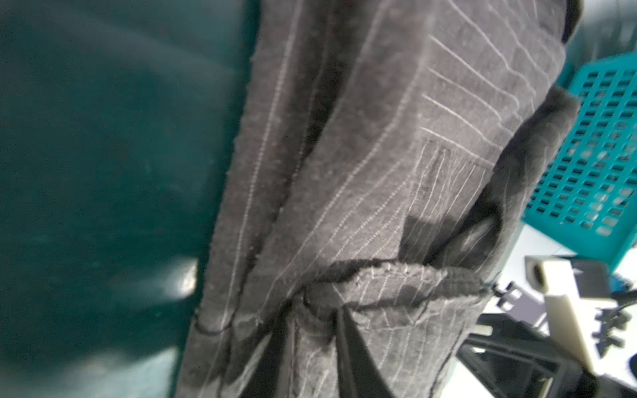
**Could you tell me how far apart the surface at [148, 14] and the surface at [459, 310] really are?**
Around 18.7 centimetres.

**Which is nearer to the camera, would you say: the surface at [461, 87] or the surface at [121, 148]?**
The surface at [121, 148].

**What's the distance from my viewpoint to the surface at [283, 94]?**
Around 6.3 centimetres.

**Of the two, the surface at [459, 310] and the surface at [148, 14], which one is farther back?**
The surface at [459, 310].

